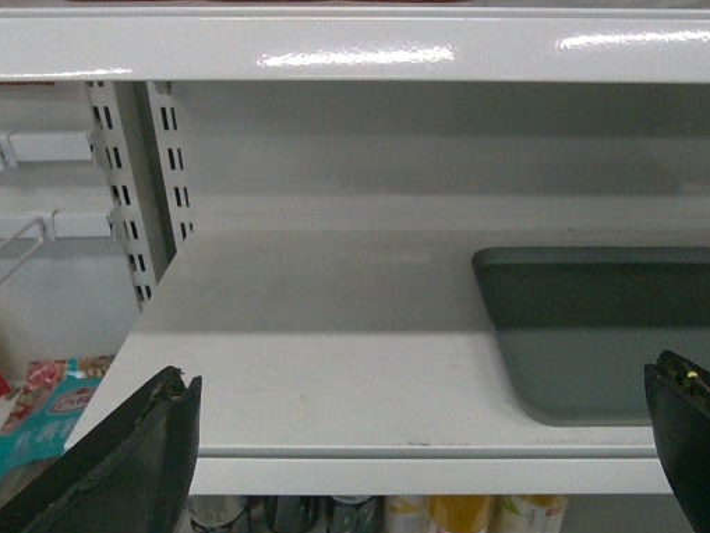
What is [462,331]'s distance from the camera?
51.6 cm

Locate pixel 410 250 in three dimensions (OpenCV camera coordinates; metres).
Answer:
(0.065, -0.019, 0.652)

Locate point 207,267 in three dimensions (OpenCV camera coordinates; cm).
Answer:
(-16.3, 0.0, 62.6)

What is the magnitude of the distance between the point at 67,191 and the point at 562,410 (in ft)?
1.915

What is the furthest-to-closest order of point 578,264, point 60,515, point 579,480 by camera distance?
1. point 578,264
2. point 579,480
3. point 60,515

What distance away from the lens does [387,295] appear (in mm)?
573

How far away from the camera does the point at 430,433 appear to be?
1.356ft

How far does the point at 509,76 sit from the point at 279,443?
296 mm

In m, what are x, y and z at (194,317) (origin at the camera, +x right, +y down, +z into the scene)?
(-0.155, 0.049, 0.549)

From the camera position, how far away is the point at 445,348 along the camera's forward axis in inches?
19.53

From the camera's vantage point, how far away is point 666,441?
0.305 ft

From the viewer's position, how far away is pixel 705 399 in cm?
8.4

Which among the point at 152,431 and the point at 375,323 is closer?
the point at 152,431

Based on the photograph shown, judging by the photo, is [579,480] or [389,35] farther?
[579,480]

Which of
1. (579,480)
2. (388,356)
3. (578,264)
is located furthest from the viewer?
(578,264)

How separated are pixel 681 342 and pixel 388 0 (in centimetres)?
40.0

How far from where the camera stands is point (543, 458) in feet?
1.310

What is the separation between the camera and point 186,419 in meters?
0.099

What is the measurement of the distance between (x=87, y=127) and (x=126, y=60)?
0.444m

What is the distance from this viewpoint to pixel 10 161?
623 millimetres

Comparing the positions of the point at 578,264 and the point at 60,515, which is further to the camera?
the point at 578,264

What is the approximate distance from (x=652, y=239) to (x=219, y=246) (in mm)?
519

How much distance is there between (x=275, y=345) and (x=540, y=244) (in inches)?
13.55
